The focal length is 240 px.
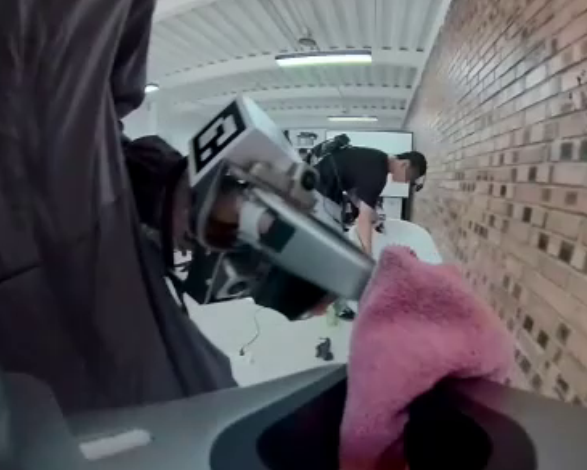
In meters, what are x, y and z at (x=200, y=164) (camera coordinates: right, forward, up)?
(-0.067, 0.174, 0.048)

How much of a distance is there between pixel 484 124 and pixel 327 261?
117.0 centimetres

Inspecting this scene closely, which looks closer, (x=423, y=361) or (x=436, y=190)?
(x=423, y=361)

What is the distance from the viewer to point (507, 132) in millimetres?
607

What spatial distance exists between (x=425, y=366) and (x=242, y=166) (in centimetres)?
16.2

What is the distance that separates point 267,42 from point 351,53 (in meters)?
1.509

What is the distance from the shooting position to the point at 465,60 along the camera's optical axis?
39.73 inches

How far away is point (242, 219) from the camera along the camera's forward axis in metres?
0.150

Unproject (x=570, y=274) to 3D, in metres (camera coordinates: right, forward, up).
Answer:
(0.591, 0.302, -0.084)

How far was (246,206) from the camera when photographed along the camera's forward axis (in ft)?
0.481

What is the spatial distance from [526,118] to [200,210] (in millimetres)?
886

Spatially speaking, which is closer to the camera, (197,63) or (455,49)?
(455,49)

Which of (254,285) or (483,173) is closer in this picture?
(254,285)

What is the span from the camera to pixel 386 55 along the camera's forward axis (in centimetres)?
319.8

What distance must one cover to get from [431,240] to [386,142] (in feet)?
6.483

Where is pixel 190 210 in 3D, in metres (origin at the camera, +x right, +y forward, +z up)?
(-0.068, 0.165, 0.016)

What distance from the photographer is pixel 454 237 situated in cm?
122.3

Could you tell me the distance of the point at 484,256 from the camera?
2.576 ft

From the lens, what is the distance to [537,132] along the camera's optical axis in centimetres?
42.9

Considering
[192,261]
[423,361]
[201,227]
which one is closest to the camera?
[423,361]

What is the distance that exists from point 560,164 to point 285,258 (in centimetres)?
68.9

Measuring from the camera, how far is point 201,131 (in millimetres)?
196

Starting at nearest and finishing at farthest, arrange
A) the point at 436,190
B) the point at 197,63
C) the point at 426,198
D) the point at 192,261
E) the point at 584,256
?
the point at 192,261 → the point at 584,256 → the point at 436,190 → the point at 426,198 → the point at 197,63
